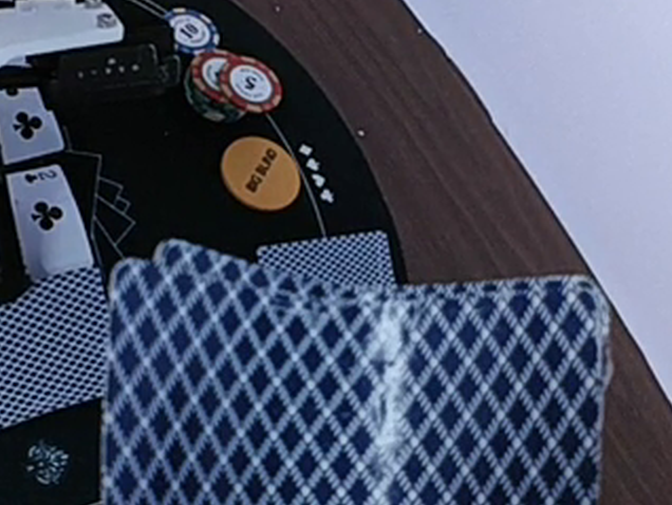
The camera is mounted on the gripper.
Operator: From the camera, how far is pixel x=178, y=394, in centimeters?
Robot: 6.8cm
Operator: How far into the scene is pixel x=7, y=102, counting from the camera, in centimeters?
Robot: 34.4cm
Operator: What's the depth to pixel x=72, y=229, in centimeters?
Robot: 33.3cm
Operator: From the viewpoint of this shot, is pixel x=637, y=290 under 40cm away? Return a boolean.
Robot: false
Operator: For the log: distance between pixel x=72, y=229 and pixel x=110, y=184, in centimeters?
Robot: 3.7cm
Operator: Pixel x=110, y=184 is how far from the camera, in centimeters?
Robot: 35.9cm
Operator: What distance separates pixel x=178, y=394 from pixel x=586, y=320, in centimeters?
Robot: 4.2cm
